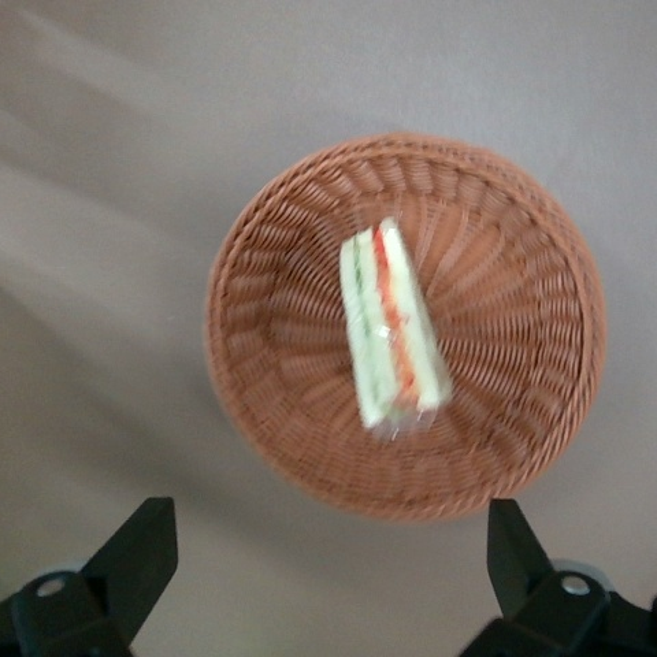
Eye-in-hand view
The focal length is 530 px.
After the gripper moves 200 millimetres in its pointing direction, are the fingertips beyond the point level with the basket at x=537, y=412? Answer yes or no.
No.
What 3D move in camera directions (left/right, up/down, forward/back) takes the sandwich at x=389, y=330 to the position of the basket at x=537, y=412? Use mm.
117 millimetres right, 64 millimetres down, 68 millimetres forward.
